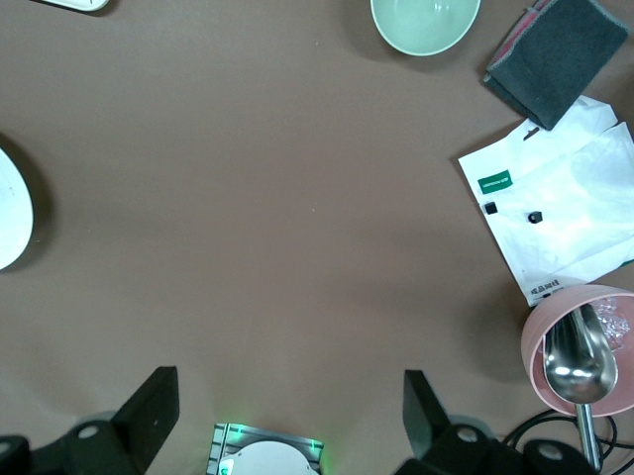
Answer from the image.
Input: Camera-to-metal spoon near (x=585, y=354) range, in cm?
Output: 54.3 cm.
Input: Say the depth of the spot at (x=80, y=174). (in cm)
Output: 53.1 cm.
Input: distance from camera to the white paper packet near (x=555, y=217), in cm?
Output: 54.0 cm.
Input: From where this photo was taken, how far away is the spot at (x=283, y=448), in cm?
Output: 66.9 cm.
